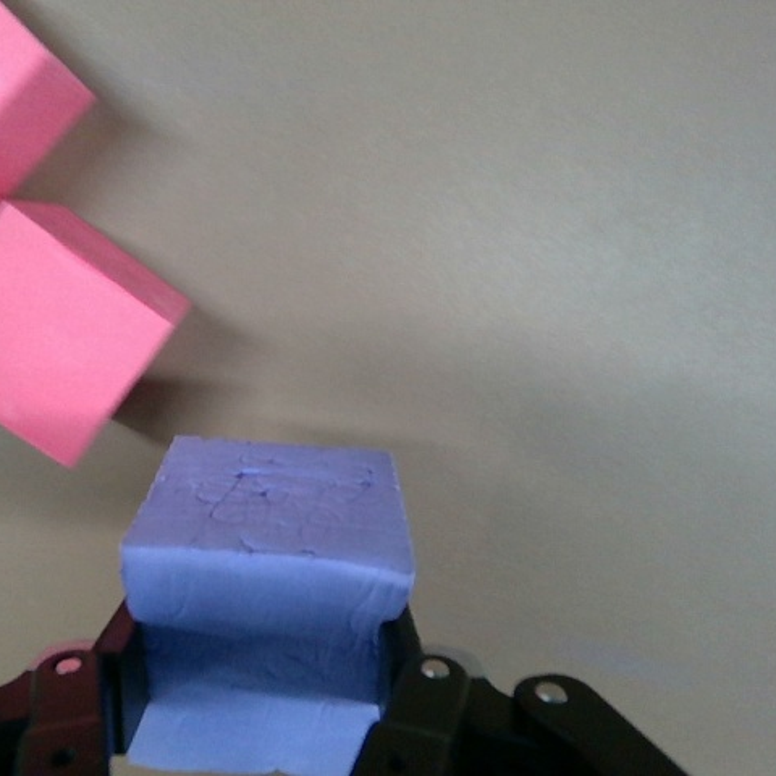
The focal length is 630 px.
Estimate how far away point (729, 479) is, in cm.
29.5
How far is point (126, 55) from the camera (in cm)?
22.6
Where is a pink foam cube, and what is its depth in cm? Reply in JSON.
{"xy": [49, 319], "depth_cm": 19.1}
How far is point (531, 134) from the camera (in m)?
0.247
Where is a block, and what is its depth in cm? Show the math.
Location: (267, 558)
Endpoints: (128, 600), (398, 614)
Size in pixels = √((398 - 128)² + (614 - 600)²) = 270 px
Actual size ≈ 5.7 cm
Distance from the camera = focal length × actual size / size in pixels = 630 × 5.7 / 270 = 13.3 cm
